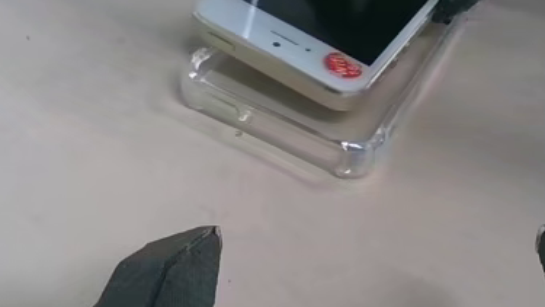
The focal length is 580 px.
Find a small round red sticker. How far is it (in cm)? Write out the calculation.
Position in the image: (336, 61)
Endpoints: (324, 57), (359, 75)
Span in pixels = sqrt((359 - 324)^2 + (75 - 57)^2) = 39 px
Physical span ≈ 1.1 cm
Depth = focal length * physical span / span in pixels = 580 * 1.1 / 39 = 16.4 cm
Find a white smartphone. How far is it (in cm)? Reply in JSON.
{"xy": [297, 24], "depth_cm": 16.2}
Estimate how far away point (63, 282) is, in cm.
10.7
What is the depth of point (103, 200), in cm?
12.4
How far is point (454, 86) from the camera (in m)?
0.179
